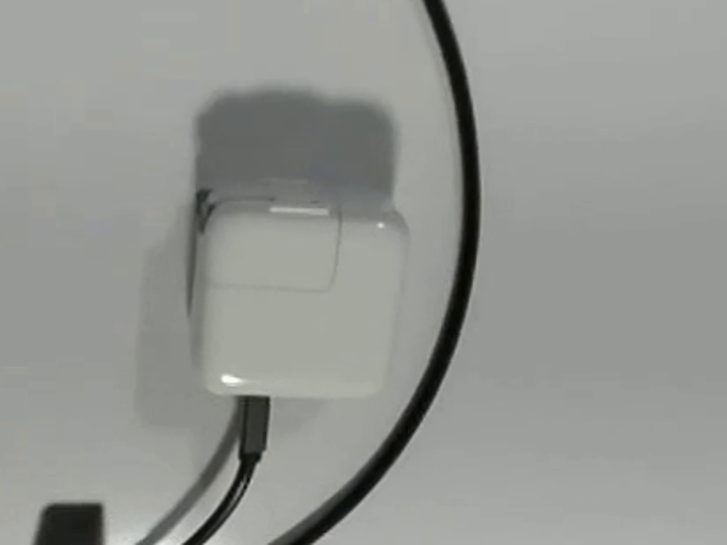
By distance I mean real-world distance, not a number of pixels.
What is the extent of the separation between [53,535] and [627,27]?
215mm

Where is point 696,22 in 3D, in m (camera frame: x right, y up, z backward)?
(0.076, 0.057, -0.317)

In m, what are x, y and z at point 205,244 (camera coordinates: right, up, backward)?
(-0.035, 0.006, -0.285)

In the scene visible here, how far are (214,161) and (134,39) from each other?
0.033 meters

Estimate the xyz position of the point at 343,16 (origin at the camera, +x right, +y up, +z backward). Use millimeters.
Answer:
(-5, 57, -302)

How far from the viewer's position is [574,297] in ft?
1.095

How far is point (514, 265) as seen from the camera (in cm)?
32.8

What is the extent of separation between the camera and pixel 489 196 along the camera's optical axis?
322 mm

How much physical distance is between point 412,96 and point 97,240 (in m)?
0.081

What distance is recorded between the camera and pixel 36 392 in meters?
0.317

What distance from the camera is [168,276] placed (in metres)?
0.314

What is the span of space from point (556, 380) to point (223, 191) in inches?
4.02

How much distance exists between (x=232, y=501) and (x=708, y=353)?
129 millimetres

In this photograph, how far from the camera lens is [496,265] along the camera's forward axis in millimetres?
328

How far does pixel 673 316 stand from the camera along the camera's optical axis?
0.340 metres

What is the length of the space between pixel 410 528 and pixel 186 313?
87mm

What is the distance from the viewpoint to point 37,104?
29.6 cm

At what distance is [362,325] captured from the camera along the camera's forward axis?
29.5 centimetres
